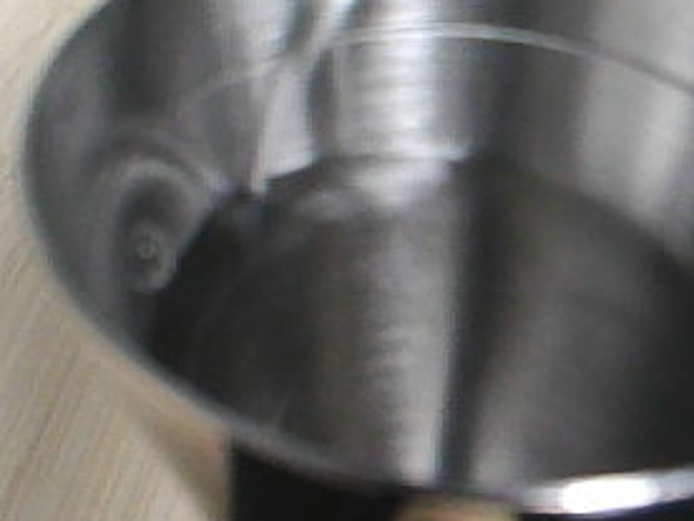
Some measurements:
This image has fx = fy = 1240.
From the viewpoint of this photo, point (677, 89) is 11.4 centimeters away.
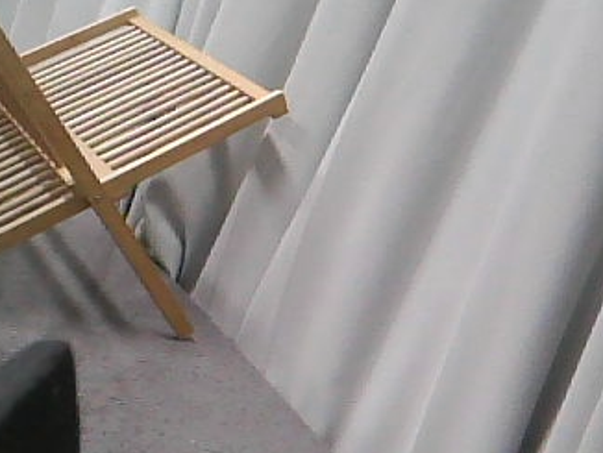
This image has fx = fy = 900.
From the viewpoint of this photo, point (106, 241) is 115.7 centimeters away.
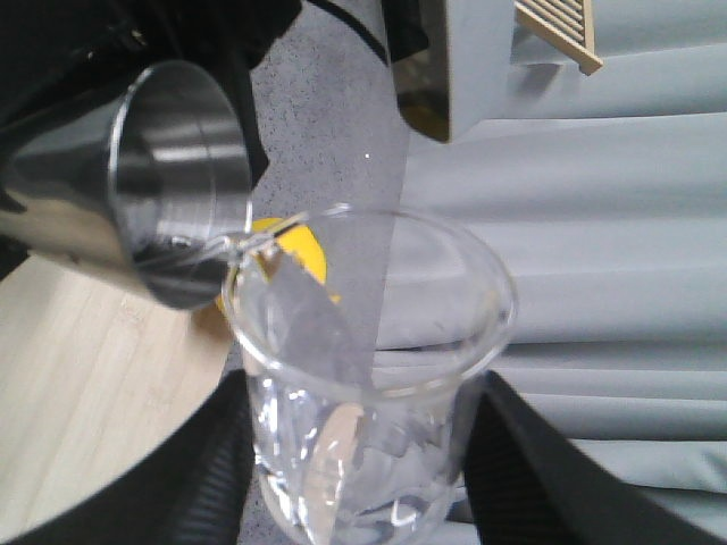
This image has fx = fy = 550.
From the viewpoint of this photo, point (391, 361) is 12.4 centimeters away.
